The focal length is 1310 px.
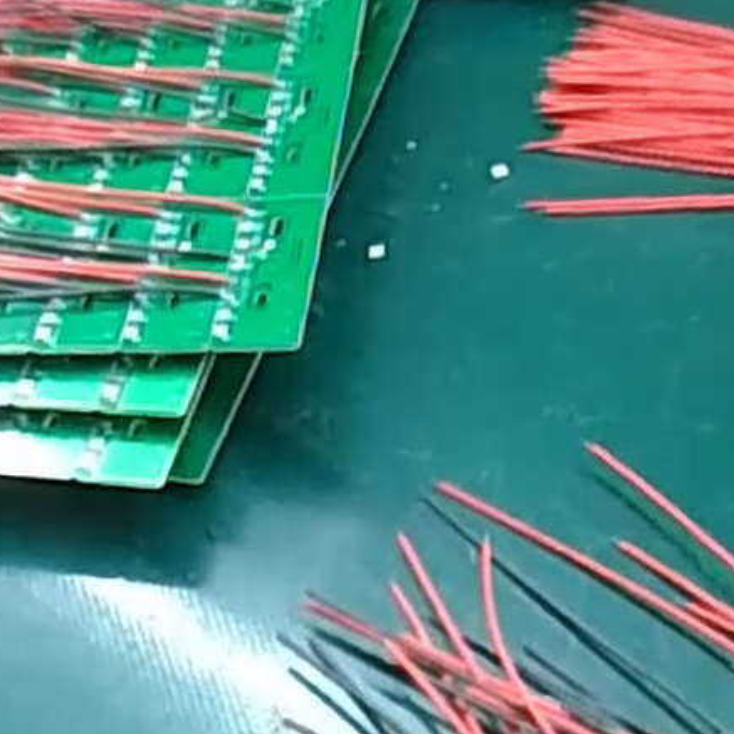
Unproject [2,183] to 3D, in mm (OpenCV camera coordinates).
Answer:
(-90, -45, 332)

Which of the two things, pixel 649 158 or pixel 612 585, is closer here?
pixel 612 585

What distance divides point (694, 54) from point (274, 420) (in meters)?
0.163

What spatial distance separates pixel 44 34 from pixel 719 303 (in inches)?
7.76

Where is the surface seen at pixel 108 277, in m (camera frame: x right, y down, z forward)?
(-0.059, -0.020, 0.303)

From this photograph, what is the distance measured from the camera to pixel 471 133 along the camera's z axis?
14.53 inches

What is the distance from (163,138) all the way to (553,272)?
0.339 ft

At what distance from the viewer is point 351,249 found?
34.6 cm

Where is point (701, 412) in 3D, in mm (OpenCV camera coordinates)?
(76, 10, 295)

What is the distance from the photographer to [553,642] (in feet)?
0.857

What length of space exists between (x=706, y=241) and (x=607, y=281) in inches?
1.14

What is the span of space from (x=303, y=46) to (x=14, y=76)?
0.255ft

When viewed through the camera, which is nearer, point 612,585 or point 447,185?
point 612,585

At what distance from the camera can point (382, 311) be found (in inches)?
13.10

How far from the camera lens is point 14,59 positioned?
0.364m

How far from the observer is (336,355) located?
321 mm

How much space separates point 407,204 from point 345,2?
5.9 centimetres

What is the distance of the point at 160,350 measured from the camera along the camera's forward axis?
11.43 inches

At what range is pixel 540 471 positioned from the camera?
0.960 ft

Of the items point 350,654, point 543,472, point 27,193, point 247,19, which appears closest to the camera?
point 350,654

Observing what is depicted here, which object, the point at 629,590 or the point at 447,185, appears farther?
the point at 447,185

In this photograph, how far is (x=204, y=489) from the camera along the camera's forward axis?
11.64 inches

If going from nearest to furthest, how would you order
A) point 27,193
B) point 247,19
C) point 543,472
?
point 543,472, point 27,193, point 247,19
